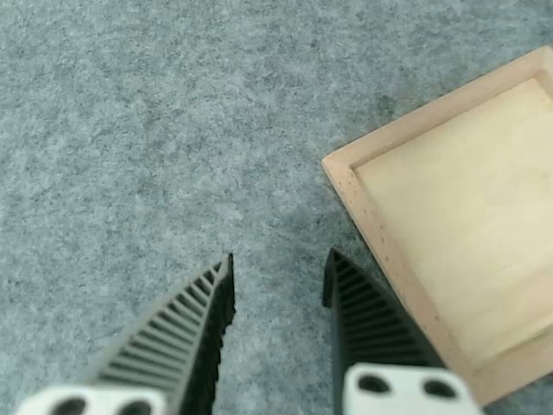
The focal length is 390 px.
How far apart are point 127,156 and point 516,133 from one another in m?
0.188

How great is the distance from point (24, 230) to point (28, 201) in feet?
0.051

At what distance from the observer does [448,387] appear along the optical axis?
74 millimetres

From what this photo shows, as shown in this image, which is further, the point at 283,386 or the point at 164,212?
the point at 164,212

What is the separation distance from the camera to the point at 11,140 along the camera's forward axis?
0.214 meters

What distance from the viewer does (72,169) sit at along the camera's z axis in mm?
204

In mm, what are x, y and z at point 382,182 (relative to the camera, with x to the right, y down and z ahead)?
(50, -12, 182)

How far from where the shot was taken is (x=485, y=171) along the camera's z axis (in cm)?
17.8

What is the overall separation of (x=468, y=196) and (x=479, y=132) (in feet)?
0.103

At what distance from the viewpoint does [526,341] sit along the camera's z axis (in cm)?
15.9

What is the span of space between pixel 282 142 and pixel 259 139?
0.039 ft

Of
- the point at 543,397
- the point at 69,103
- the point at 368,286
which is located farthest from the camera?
the point at 69,103

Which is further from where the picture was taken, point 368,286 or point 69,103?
point 69,103

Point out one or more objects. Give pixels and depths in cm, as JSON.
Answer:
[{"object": "tray", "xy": [389, 141], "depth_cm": 18.3}]

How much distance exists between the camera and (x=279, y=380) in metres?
0.167

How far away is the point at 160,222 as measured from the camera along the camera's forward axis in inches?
7.53

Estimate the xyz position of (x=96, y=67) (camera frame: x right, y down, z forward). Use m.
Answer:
(-0.100, -0.080, 0.220)

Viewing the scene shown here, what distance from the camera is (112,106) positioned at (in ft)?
0.693
